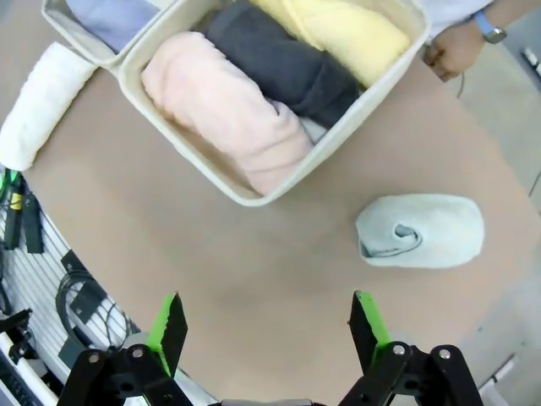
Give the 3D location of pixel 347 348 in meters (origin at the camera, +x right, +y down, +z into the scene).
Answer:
(0.114, 0.206, 0.416)

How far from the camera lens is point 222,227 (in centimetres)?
41.8

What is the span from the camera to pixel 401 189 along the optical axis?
1.280 feet

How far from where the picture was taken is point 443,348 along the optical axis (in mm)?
87

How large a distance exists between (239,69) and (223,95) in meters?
0.042

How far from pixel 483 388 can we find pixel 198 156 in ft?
7.085

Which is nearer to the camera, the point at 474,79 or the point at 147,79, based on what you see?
the point at 147,79

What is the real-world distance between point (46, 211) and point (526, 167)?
5.962ft

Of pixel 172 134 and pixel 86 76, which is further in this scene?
pixel 86 76

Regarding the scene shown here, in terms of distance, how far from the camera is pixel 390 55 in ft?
0.950

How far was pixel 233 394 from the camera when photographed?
440mm

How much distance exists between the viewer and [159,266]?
0.432 meters

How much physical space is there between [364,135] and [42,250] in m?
0.752

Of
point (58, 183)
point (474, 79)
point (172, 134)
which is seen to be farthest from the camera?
point (474, 79)

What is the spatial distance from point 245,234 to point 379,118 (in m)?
0.241

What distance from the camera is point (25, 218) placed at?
597 millimetres

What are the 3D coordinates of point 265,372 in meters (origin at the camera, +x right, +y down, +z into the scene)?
(-0.008, 0.253, 0.431)

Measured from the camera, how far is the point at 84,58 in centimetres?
36.7

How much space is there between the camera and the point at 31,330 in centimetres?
64.4

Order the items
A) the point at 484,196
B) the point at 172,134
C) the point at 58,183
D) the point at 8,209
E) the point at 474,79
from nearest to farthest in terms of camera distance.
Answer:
1. the point at 172,134
2. the point at 484,196
3. the point at 58,183
4. the point at 8,209
5. the point at 474,79

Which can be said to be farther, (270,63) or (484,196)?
(484,196)

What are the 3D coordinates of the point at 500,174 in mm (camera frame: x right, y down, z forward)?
(347, -52, 372)

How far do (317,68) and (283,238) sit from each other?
220 mm
